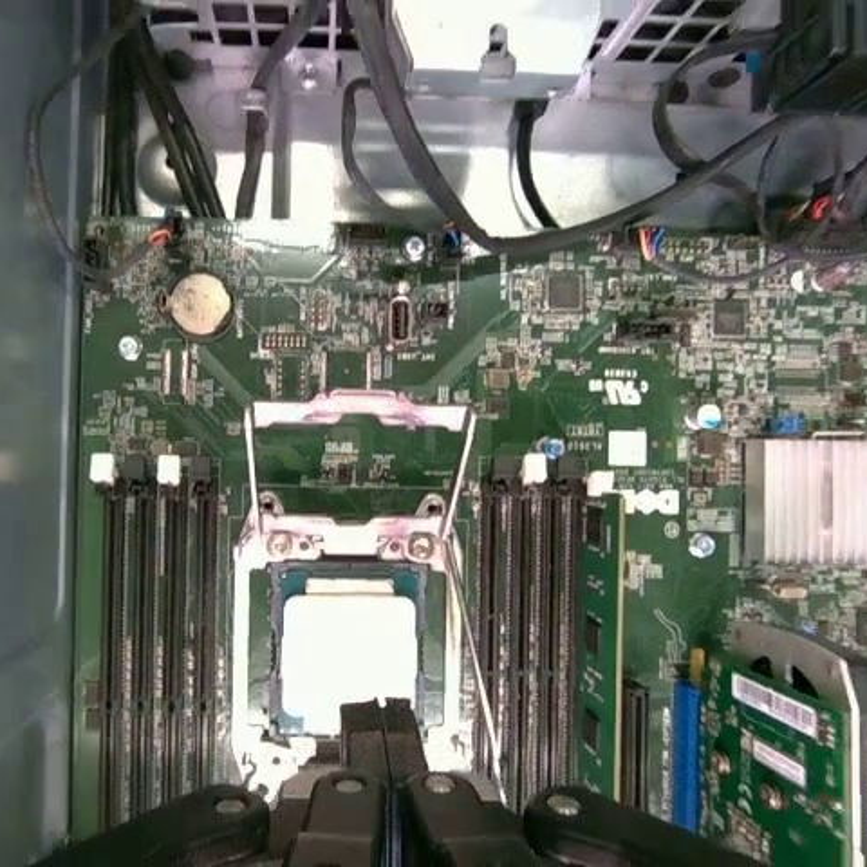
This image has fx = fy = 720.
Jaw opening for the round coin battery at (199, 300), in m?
0.02

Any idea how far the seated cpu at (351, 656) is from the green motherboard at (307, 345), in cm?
10

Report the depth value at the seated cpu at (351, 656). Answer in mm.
230

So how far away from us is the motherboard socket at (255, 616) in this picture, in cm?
24

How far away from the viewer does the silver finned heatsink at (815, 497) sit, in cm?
24

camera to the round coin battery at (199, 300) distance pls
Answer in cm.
23

